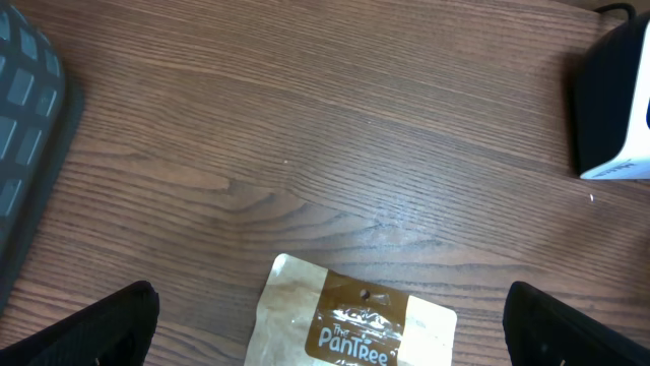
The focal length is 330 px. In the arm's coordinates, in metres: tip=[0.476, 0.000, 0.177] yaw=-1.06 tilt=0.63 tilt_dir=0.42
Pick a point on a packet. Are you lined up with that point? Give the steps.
Packet: at (337, 319)
Where the gripper would land if lowered straight down: (310, 261)
Error right in the picture ≈ 0.021 m
Error up in the picture ≈ -0.043 m
Picture right, in the arm's axes = (cos(yaw), sin(yaw)) = (cos(-1.06), sin(-1.06)) = (0.489, -0.872)
Picture up, in the arm's axes = (-sin(yaw), cos(yaw)) = (0.872, 0.489)
Move = error right × picture right + error up × picture up = 0.021 × (0.489, -0.872) + (-0.043) × (0.872, 0.489) = (-0.027, -0.039) m
Goal = tip + move = (0.476, 0.000) + (-0.027, -0.039) = (0.449, -0.039) m
Distance to move = √((-0.027)² + (-0.039)²) = 0.047 m
Lined up (within 0.02 m)? 0.047 ≥ 0.02, so no
